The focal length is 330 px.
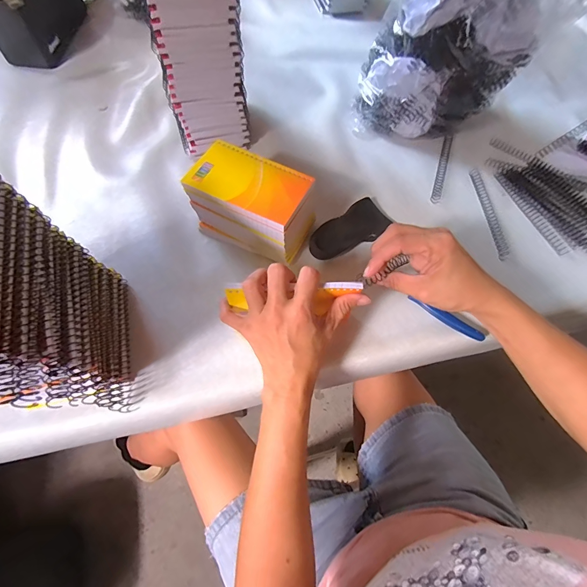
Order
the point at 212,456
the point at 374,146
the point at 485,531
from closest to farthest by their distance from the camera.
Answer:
1. the point at 485,531
2. the point at 212,456
3. the point at 374,146

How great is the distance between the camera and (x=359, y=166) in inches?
19.63

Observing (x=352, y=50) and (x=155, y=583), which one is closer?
(x=352, y=50)

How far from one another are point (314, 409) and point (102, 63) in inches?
40.94

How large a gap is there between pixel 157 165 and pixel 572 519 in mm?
1416

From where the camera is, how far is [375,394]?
60.5cm

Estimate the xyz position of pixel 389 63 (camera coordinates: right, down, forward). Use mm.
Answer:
(137, -328, 468)

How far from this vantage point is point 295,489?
11.25 inches

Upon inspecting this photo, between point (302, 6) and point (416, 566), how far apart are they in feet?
3.149

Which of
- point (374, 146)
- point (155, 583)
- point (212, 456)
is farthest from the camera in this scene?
point (155, 583)

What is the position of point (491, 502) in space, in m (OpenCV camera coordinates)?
(0.254, 0.269, 0.422)

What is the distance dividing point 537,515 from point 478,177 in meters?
1.088

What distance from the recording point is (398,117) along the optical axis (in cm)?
50.6

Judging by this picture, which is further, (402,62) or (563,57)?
(563,57)

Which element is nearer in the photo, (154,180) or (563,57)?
(154,180)

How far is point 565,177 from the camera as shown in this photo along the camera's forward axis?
477 millimetres

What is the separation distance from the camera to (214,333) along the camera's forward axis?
1.218 ft

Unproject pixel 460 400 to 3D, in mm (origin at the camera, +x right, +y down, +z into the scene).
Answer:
(575, 367, 1132)

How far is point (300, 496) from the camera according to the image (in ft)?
0.943

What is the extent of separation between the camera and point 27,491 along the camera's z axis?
923 mm

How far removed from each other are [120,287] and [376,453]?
1.389ft

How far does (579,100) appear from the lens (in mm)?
589

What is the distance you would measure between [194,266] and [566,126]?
26.05 inches
